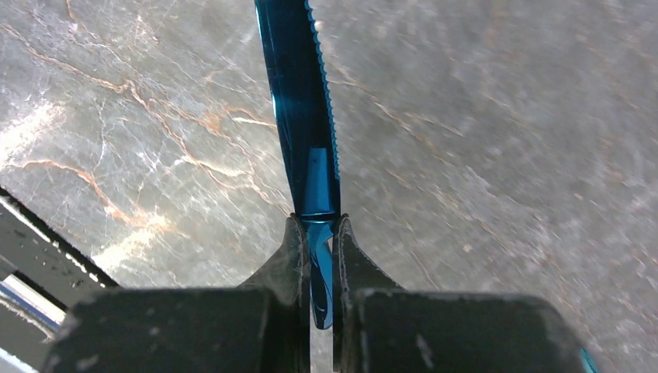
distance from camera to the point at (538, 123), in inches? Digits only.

7.4

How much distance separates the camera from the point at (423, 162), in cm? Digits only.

19.9

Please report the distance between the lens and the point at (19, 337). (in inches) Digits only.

10.1

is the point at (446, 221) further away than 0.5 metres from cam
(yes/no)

no

